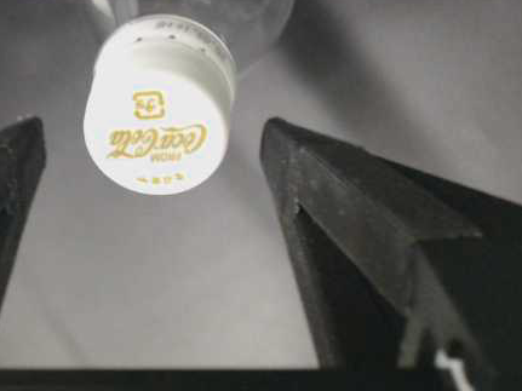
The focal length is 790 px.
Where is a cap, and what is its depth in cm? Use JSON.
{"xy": [160, 121], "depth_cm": 16.4}
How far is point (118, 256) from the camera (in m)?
0.446
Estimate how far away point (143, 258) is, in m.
0.445
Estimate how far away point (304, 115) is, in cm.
38.4
